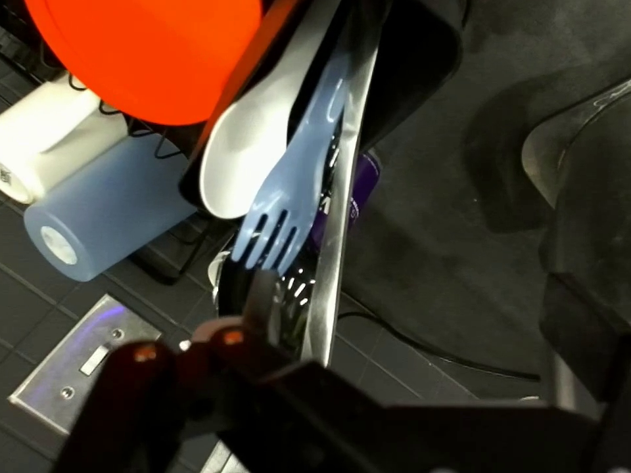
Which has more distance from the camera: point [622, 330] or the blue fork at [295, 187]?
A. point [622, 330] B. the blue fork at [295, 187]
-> B.
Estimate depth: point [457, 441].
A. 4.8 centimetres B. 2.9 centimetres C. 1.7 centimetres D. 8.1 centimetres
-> D.
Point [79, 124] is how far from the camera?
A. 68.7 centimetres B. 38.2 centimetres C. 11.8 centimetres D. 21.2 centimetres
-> B.
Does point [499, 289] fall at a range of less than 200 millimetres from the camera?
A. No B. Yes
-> A.
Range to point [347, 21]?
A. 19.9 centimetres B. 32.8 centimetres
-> A.
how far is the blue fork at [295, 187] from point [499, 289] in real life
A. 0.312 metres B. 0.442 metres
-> A.
